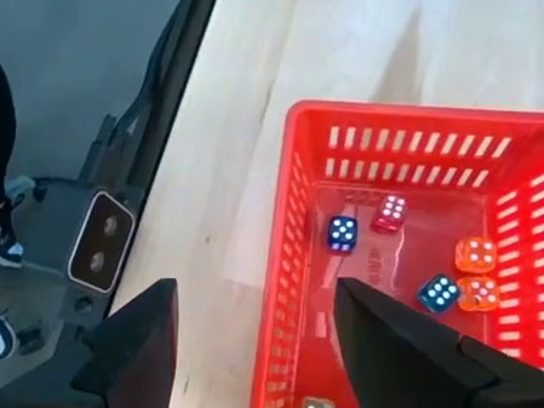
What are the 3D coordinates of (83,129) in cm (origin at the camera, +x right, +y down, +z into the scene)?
(-50.6, -20.1, 119.5)

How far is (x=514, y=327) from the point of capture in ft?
0.678

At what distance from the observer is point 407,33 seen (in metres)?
0.281

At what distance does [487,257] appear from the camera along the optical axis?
8.67 inches

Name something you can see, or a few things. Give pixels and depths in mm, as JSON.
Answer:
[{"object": "blue die", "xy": [339, 233], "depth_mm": 228}, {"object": "basket", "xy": [424, 144], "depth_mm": 215}]

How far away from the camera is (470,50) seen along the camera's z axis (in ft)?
0.903

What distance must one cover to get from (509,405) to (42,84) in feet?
4.664

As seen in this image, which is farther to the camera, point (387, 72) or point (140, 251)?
point (387, 72)

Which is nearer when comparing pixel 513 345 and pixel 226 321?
pixel 513 345

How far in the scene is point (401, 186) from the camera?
0.245m

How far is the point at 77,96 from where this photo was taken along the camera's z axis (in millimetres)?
1230

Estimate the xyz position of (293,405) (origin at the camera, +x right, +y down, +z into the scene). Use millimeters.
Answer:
(9, 94, 215)

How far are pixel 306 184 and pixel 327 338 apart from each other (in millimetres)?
77

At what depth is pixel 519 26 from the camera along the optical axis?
278mm

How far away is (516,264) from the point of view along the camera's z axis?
21.3cm

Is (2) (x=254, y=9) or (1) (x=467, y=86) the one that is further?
(2) (x=254, y=9)

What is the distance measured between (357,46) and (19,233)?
3.490 ft

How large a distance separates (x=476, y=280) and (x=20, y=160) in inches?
48.62
